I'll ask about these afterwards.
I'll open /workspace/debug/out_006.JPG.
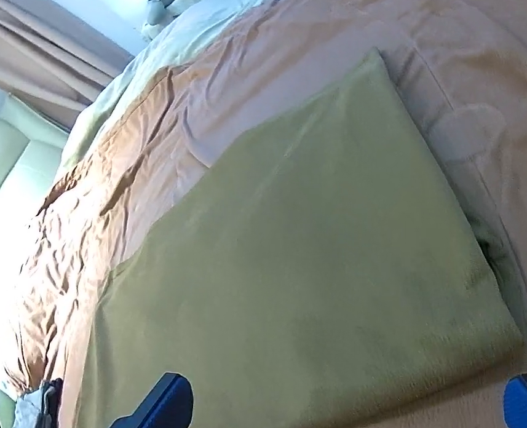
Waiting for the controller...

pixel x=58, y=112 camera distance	1568 mm
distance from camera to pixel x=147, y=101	940 mm
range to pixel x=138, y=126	918 mm
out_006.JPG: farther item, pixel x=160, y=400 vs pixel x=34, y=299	pixel x=34, y=299
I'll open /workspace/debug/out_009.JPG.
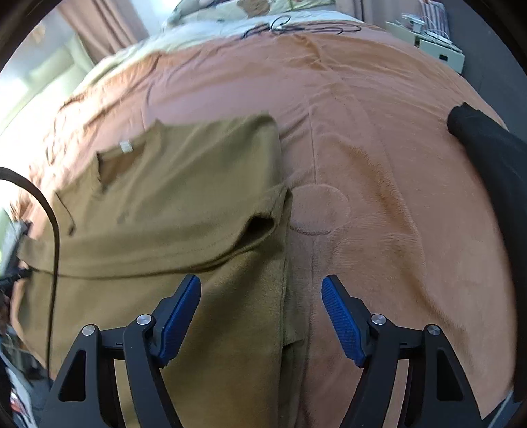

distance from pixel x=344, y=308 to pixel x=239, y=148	196 mm
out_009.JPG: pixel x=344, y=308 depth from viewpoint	82 mm
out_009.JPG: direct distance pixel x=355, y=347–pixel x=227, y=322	101 mm
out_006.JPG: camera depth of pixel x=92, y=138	1177 mm
